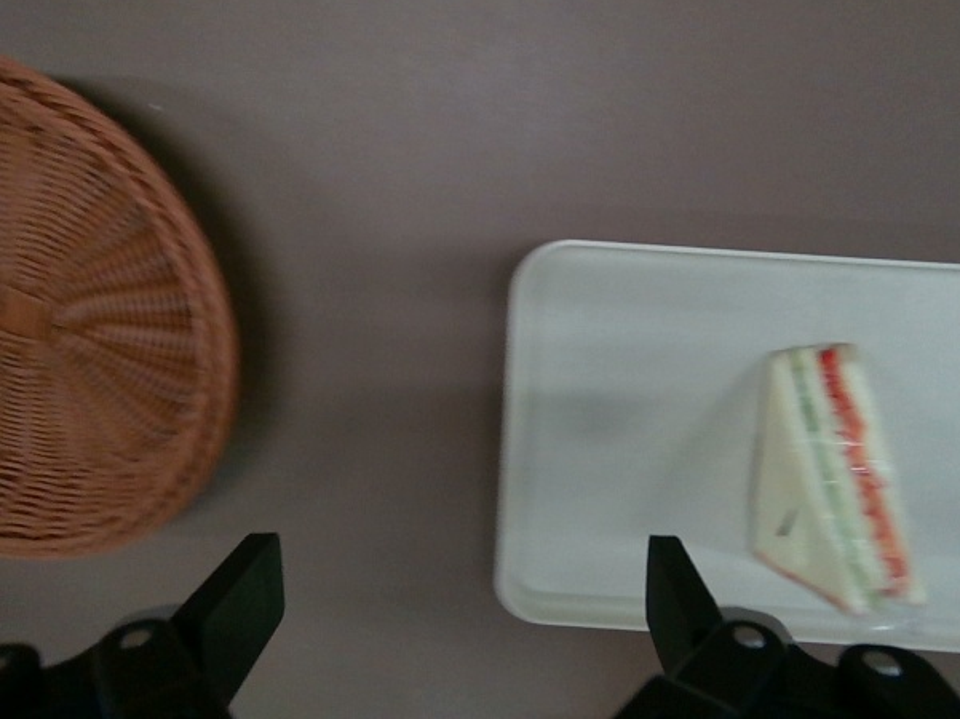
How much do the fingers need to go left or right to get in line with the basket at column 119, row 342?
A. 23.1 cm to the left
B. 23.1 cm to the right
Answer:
A. 23.1 cm to the left
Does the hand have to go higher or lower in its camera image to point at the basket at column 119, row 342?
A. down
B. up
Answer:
B. up
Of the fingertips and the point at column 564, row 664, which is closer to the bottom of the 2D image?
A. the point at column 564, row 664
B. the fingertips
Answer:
A. the point at column 564, row 664
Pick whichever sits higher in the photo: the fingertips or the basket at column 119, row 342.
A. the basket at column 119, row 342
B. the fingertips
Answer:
A. the basket at column 119, row 342
